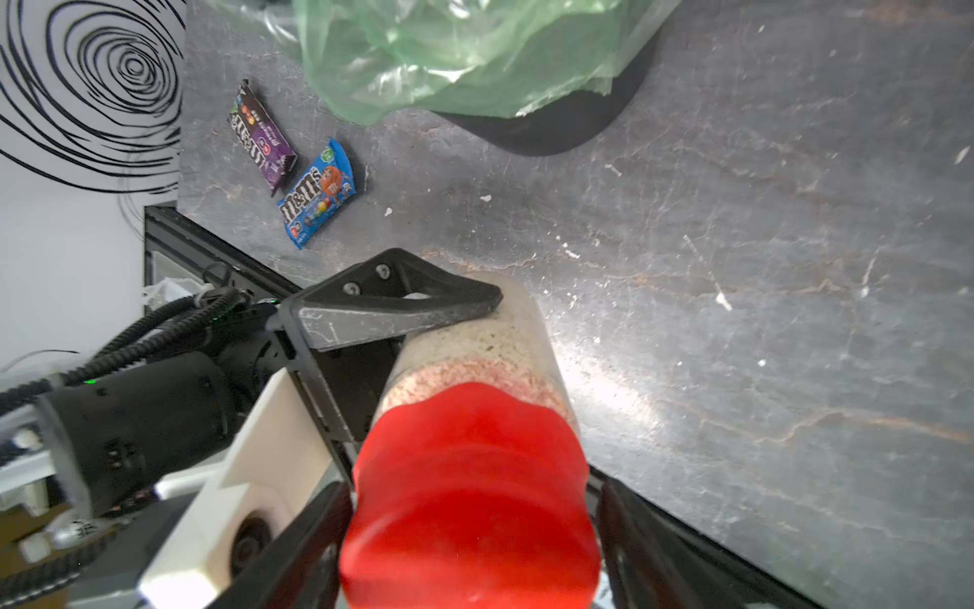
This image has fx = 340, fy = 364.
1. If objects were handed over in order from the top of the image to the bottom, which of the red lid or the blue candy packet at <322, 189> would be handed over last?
the red lid
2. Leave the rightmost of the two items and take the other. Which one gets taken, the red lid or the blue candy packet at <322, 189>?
the blue candy packet
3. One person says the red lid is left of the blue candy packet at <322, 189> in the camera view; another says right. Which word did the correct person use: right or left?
right
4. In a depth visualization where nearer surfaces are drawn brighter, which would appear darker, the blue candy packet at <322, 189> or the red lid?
the blue candy packet
